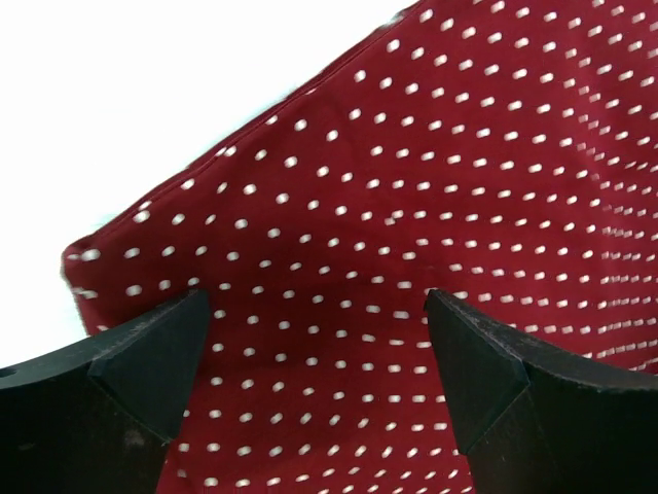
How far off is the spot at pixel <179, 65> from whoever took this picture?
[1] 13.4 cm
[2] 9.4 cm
1

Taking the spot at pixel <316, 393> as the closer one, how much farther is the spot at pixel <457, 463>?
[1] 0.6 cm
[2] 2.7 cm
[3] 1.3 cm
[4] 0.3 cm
2

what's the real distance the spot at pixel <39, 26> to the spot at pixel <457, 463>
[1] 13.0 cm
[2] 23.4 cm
2

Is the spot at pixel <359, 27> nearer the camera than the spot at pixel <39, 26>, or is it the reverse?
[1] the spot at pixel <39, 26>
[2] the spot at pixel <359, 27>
1

